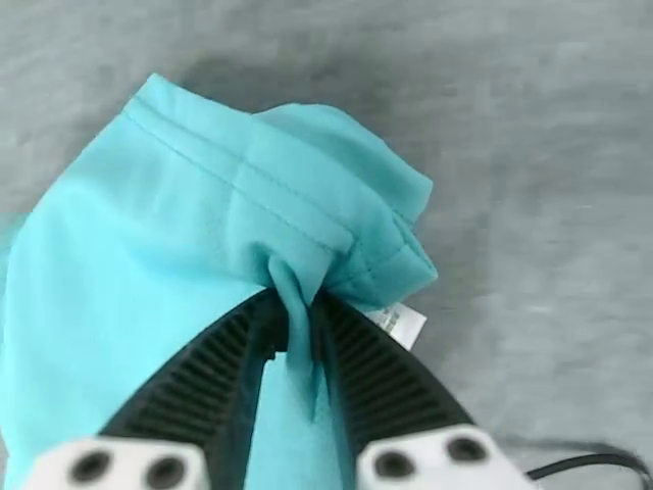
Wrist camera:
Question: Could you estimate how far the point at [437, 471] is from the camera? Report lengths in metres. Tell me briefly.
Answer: 0.071 metres.

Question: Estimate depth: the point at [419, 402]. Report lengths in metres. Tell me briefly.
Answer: About 0.092 metres from the camera.

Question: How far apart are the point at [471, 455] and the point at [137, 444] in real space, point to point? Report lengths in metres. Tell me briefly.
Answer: Somewhere around 0.056 metres.

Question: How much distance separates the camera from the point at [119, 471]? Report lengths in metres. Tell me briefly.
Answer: Roughly 0.073 metres.

